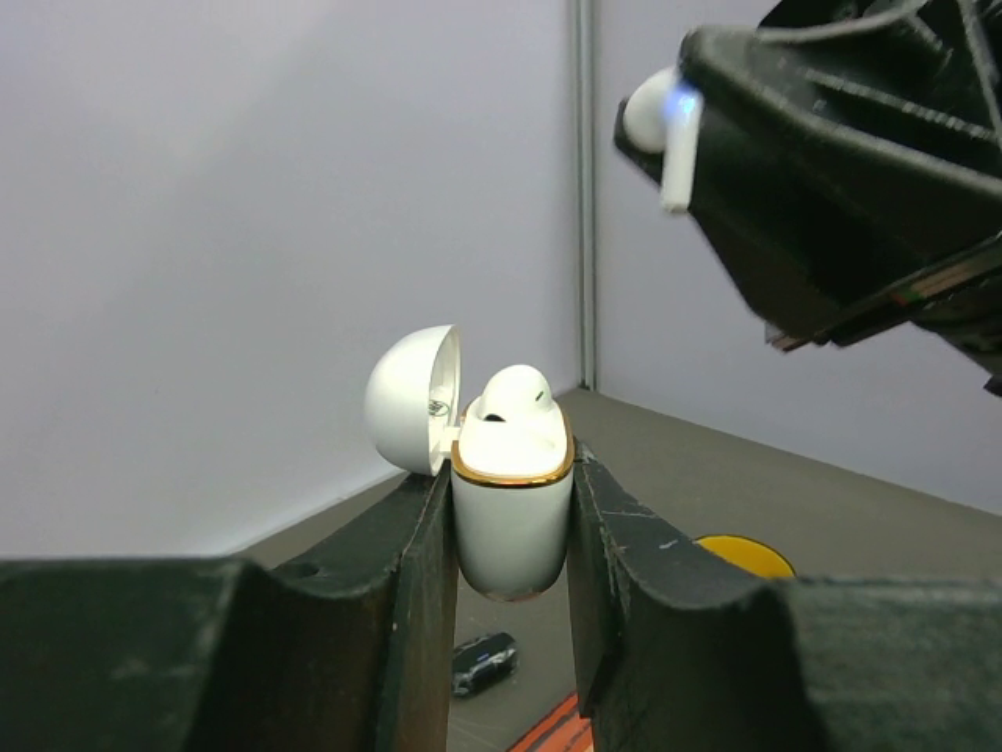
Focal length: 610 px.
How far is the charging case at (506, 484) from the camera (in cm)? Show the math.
Actual size ~ 5.2 cm
Endpoints: (405, 337), (561, 564)
Apparent size = sqrt((561 - 405)**2 + (564 - 337)**2) = 275 px
Depth = focal length * actual size / apparent size = 610 * 5.2 / 275 = 11.5 cm
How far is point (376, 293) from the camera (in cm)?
75.4
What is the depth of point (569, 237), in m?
0.985
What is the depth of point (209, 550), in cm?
67.2
